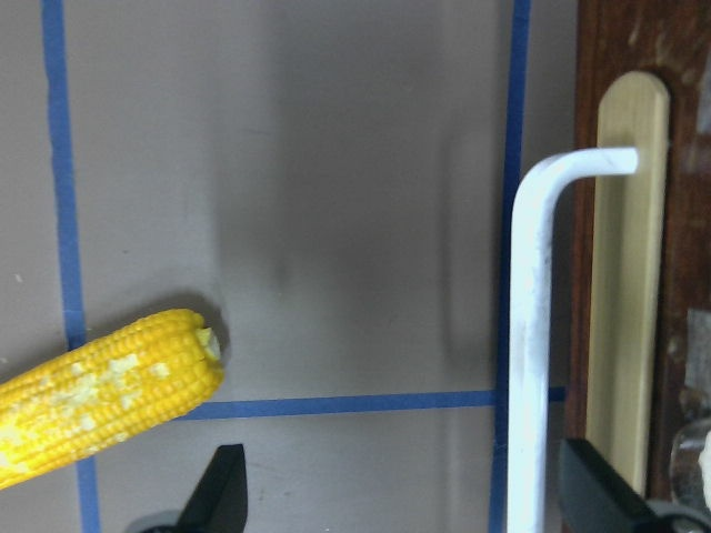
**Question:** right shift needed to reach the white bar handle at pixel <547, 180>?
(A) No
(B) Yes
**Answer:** B

